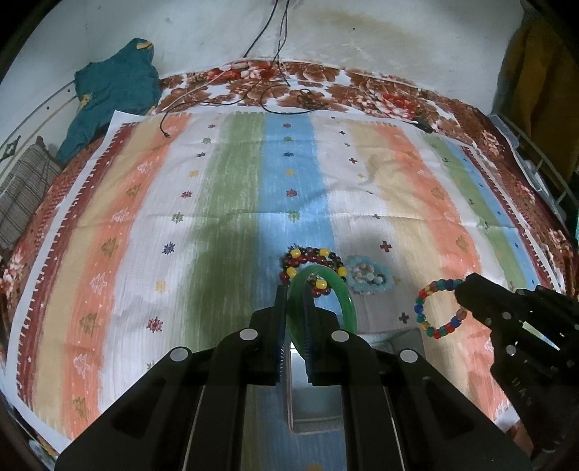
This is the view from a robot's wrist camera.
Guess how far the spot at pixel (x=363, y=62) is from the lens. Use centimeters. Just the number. 69.4
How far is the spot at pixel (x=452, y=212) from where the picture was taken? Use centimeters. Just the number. 39.8
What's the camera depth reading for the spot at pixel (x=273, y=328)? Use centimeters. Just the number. 8.7
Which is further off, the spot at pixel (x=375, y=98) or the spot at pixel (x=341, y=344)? spot at pixel (x=375, y=98)
